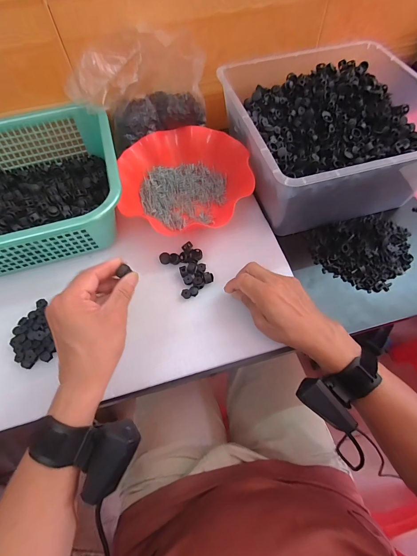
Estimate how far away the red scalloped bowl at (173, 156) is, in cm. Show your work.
Edges: (120, 179), (254, 179)
True size ≈ 23.0 cm
Size in pixels = 254 − 120 = 134 px
Focal length ≈ 290 px
Depth = focal length × true size / size in pixels = 290 × 23.0 / 134 = 49.8 cm
